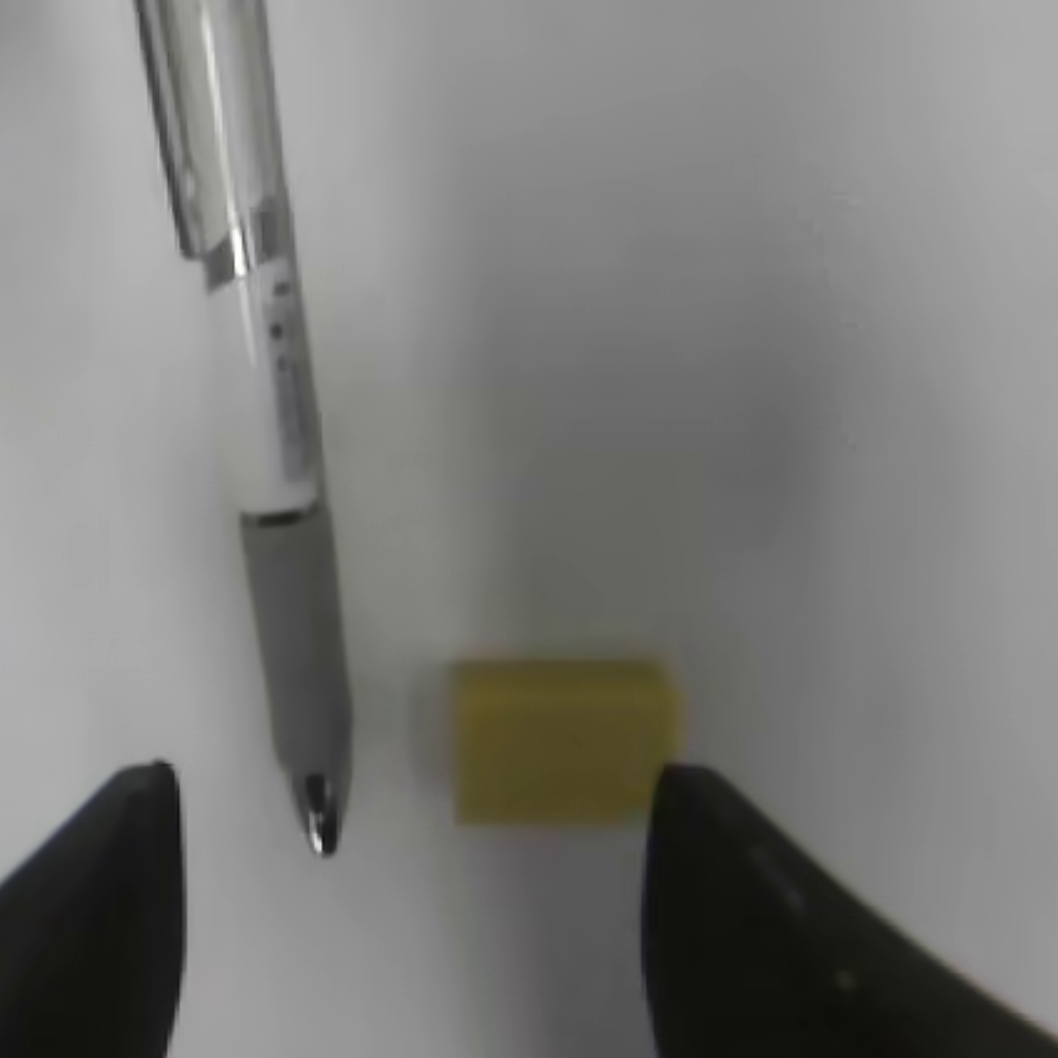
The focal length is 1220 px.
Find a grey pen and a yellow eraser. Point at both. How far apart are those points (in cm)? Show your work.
Grey pen: at (203, 21), depth ≈ 15.1 cm
Yellow eraser: at (565, 744), depth ≈ 17.6 cm
Difference in the image plane ≈ 10.5 cm
Depth difference = 17.6 − 15.1 = 2.5 cm
Total distance = √(difference in the image plane² + depth difference²) = √(10.5² + 2.5²) = 10.8 cm
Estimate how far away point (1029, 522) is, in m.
0.174
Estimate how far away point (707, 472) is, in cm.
17.3
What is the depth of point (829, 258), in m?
0.164
